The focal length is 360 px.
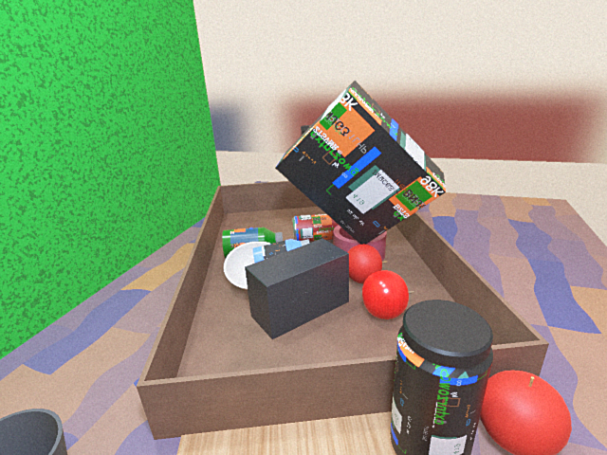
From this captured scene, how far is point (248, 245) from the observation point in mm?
629

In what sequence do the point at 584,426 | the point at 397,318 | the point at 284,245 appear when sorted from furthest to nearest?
the point at 284,245, the point at 397,318, the point at 584,426

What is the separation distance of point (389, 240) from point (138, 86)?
2.195ft

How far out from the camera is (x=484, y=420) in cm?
33.3

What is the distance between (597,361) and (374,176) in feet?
1.17

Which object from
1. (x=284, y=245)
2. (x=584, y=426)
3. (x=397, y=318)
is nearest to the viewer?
(x=584, y=426)

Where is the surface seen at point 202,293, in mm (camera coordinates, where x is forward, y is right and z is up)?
(590, -165, -108)

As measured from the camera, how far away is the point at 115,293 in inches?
23.93

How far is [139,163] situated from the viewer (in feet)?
2.84

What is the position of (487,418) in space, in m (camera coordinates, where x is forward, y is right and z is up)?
(0.328, 0.167, -0.174)

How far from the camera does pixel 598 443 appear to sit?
34.0 cm

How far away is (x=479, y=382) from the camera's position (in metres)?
0.27

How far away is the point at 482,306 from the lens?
0.47m

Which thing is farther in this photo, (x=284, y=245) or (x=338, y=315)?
(x=284, y=245)

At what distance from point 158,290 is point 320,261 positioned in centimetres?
29.6

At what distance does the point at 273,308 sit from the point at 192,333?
0.427 ft

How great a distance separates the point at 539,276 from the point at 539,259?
0.06 m

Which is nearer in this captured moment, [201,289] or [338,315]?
[338,315]

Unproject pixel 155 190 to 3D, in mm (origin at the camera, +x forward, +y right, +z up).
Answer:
(922, -379, 96)

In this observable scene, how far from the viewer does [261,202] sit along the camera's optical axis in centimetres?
89.8

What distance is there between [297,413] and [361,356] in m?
0.12

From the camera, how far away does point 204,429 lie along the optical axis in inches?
14.36
